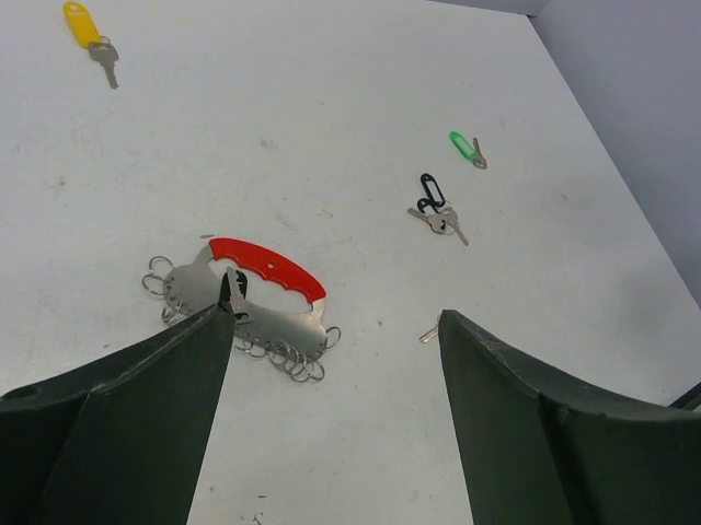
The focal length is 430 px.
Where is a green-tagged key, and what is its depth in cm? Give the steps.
Location: (471, 152)
Opposite edges: (457, 131), (486, 167)
Apparent size = sqrt((486 - 457)^2 + (167 - 131)^2) = 46 px
Physical size ≈ 6.4 cm
Distance from the camera = focal length * physical size / apparent size = 430 * 6.4 / 46 = 59.8 cm
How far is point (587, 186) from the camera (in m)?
0.682
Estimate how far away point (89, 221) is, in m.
0.355
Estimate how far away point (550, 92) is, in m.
0.748
